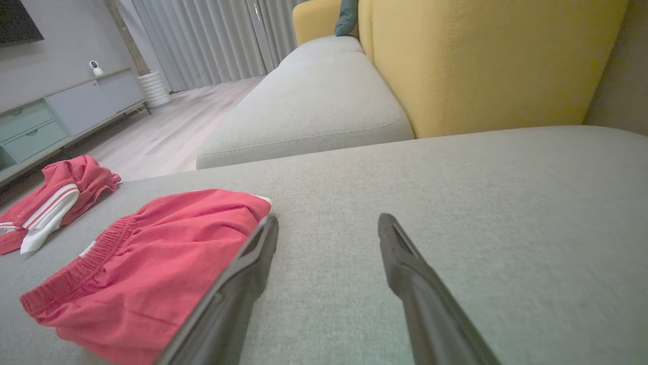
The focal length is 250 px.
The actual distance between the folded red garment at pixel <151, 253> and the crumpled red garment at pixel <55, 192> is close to 33.1 cm.
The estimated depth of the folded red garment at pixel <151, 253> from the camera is 19.5 cm.
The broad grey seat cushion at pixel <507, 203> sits 24.0 cm from the camera.
